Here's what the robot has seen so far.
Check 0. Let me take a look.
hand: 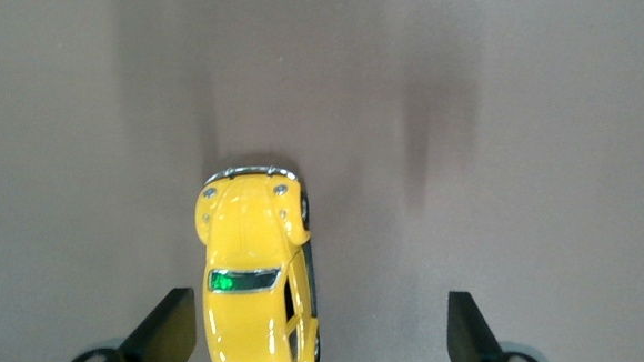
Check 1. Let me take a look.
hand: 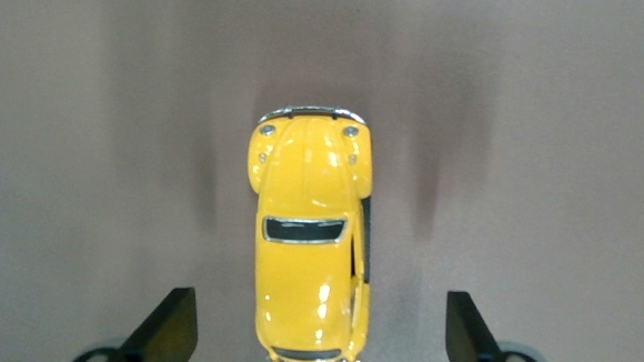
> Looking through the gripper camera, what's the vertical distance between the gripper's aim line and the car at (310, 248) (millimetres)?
up by 26mm
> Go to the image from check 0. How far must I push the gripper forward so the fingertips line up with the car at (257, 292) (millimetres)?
6mm
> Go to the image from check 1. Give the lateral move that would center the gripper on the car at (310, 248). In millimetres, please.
left by 4mm
